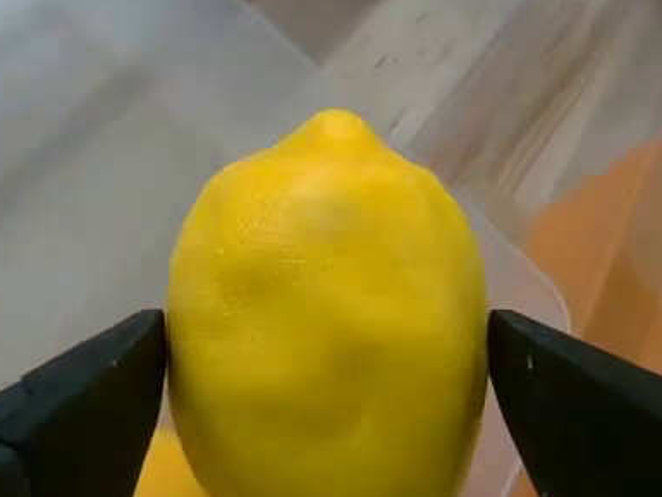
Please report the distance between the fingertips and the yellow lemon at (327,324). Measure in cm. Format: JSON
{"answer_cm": 2}
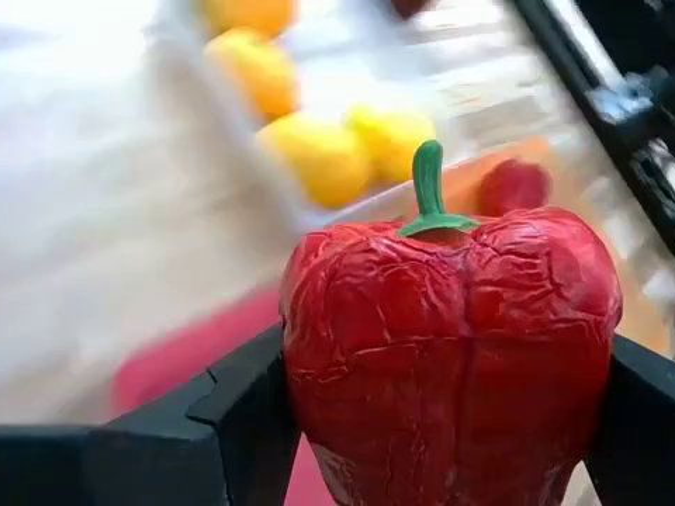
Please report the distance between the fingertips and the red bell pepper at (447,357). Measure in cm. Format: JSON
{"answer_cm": 4}
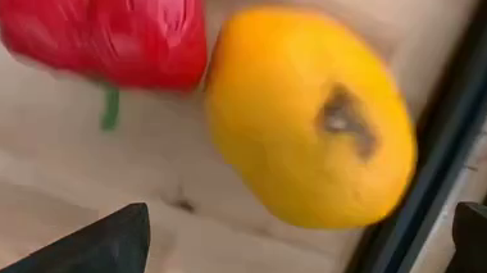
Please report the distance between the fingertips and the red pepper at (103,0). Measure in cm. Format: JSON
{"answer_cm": 8}
